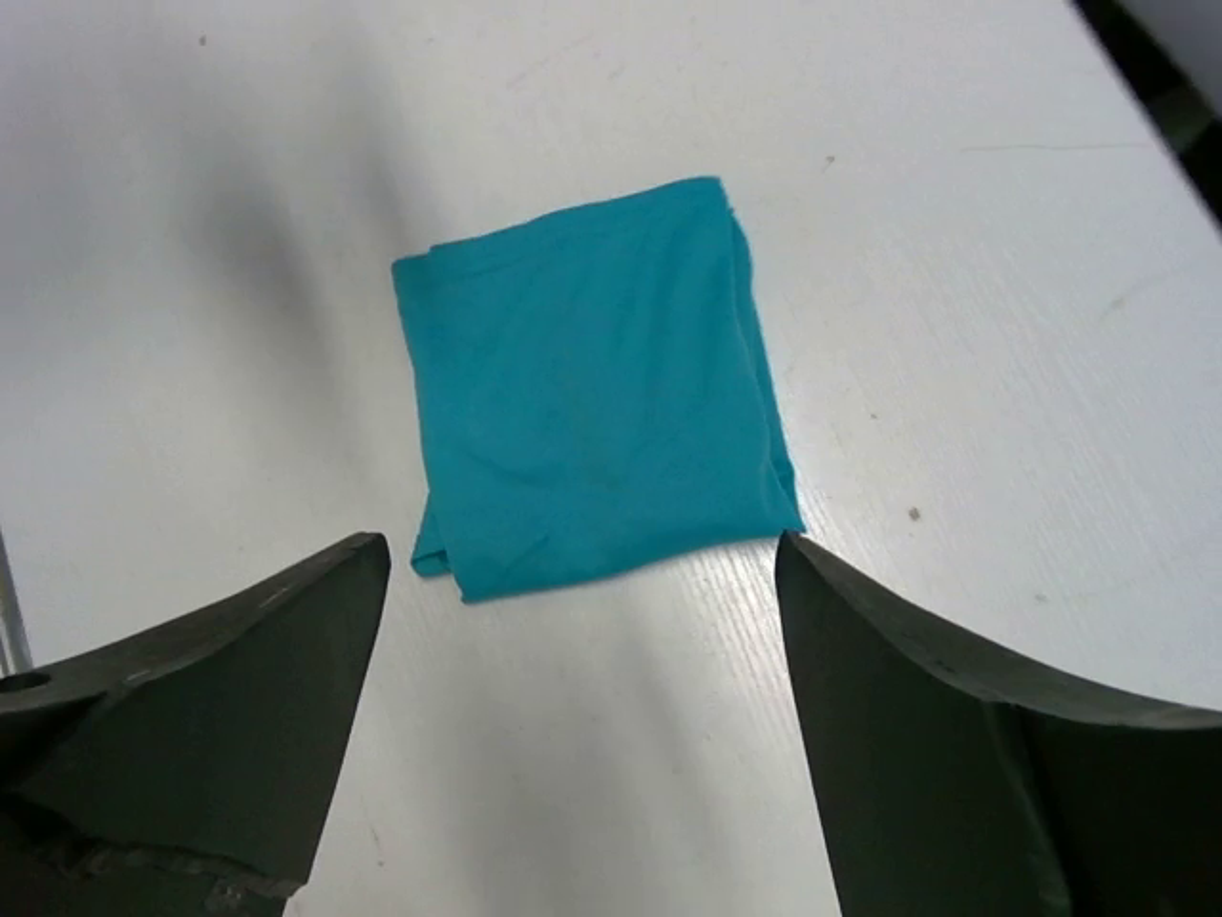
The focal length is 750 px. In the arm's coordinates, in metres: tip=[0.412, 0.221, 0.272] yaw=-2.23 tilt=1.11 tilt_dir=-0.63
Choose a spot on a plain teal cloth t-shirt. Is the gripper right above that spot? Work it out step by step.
Plain teal cloth t-shirt: at (600, 425)
Where the gripper would land: (629, 606)
Error right in the picture ≈ -0.014 m
Error up in the picture ≈ 0.090 m
Picture right, in the arm's axes = (cos(yaw), sin(yaw)) = (cos(-2.23), sin(-2.23)) = (-0.612, -0.790)
Picture up, in the arm's axes = (-sin(yaw), cos(yaw)) = (0.790, -0.612)
Move = error right × picture right + error up × picture up = -0.014 × (-0.612, -0.790) + 0.090 × (0.790, -0.612) = (0.080, -0.044) m
New position = tip + move = (0.412, 0.221) + (0.080, -0.044) = (0.492, 0.177) m
Length of the move = √(0.080² + (-0.044)²) = 0.091 m
Lined up (within 0.02 m)? 0.091 ≥ 0.02, so no
